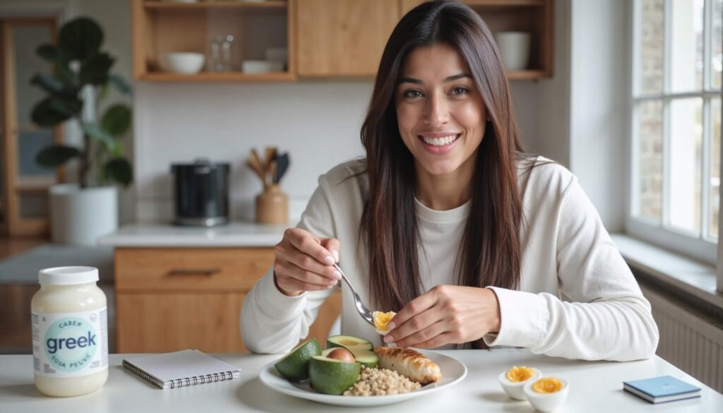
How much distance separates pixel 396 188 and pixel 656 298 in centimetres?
108

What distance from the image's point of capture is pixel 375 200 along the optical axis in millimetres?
1724

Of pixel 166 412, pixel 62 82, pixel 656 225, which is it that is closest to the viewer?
pixel 166 412

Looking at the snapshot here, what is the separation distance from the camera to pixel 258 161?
340 cm

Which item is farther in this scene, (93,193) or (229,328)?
(93,193)

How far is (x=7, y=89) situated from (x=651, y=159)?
640 centimetres

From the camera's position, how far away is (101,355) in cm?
116

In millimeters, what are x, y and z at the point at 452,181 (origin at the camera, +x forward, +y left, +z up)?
(1758, -205, 57)

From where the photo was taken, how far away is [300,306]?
1.53 m

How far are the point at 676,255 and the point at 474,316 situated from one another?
5.14 ft

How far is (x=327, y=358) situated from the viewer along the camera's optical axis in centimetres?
115

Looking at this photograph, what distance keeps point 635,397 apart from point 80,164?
661 cm

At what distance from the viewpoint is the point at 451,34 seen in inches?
62.4

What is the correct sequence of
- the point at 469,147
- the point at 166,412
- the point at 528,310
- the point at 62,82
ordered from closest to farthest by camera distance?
1. the point at 166,412
2. the point at 528,310
3. the point at 469,147
4. the point at 62,82

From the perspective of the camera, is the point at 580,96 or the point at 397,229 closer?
the point at 397,229

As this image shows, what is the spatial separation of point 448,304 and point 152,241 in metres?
1.96

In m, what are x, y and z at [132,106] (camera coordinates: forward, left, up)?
(7.36, 2.17, 0.95)

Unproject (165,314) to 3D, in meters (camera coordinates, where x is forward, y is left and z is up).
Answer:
(2.99, 0.75, -0.42)

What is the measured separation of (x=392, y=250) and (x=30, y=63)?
6.91 metres

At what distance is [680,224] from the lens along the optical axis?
2.69 m

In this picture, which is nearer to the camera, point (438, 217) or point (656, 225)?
point (438, 217)

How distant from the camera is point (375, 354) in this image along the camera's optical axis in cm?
126

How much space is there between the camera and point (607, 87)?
310cm
